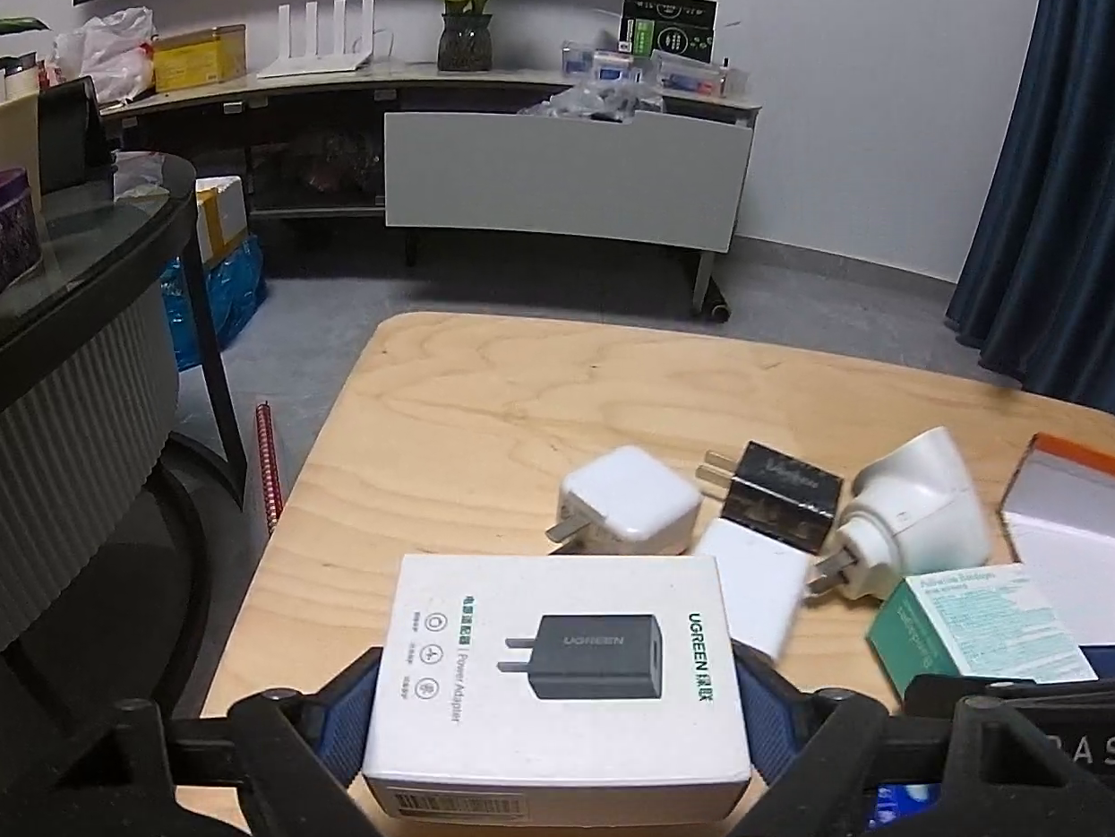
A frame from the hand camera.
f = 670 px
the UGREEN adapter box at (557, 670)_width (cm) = 7
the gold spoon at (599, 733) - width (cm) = no gold spoon in view
